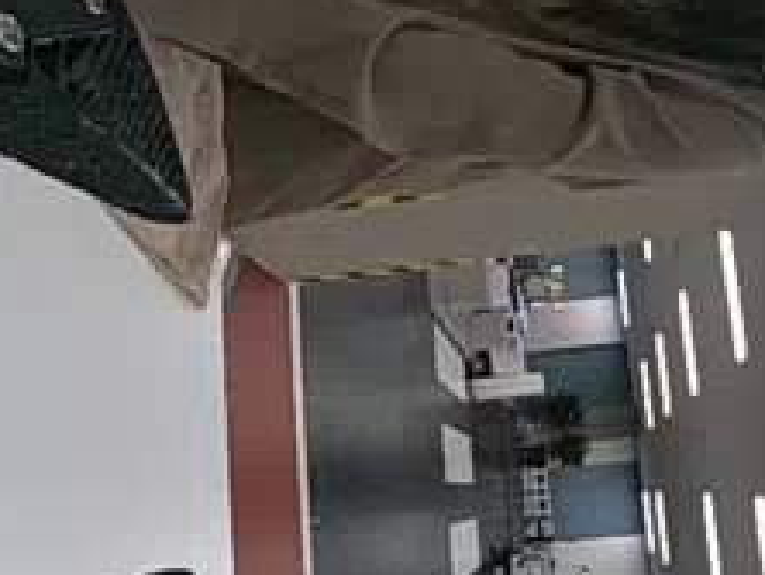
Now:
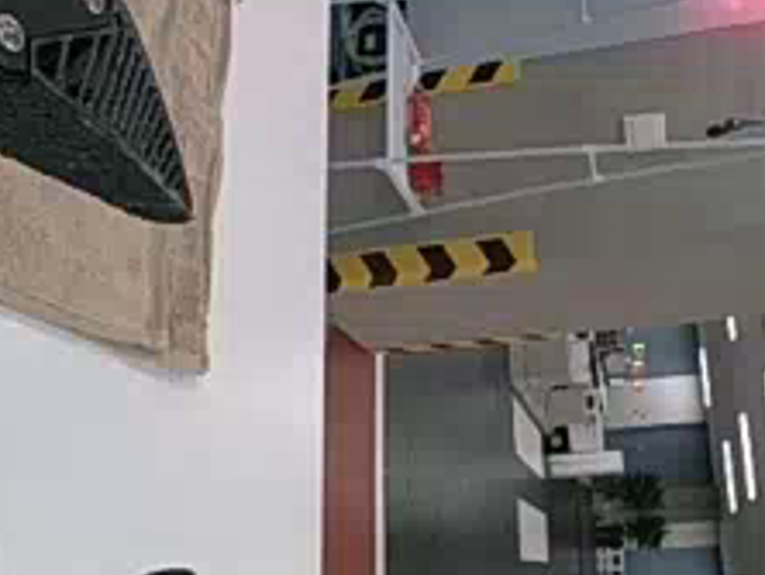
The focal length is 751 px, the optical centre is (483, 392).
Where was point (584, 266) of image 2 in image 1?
[492, 193]
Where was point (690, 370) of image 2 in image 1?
[609, 291]
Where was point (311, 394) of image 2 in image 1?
[211, 333]
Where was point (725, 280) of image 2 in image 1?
[637, 202]
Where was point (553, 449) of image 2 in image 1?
[475, 373]
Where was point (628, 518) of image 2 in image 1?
[552, 438]
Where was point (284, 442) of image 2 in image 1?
[186, 379]
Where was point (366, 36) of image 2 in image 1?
out of view
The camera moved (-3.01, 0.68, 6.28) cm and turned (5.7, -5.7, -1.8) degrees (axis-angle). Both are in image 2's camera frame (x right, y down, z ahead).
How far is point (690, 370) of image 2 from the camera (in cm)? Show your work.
Match in image 1: (609, 291)
Lens distortion: small
Without the rotation = (609, 291) rotated by (-5.7, 5.7, 1.8) degrees = (688, 370)
Shift in x = 688 − 690 = -2 px, too small to triangulate
Estimated depth ≈ 1185.4 cm
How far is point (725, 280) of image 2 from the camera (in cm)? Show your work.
Match in image 1: (637, 202)
Lens distortion: small
Without the rotation = (637, 202) rotated by (-5.7, 5.7, 1.8) degrees = (718, 282)
Shift in x = 718 − 725 = -7 px, too small to triangulate
Estimated depth ≈ 249.1 cm
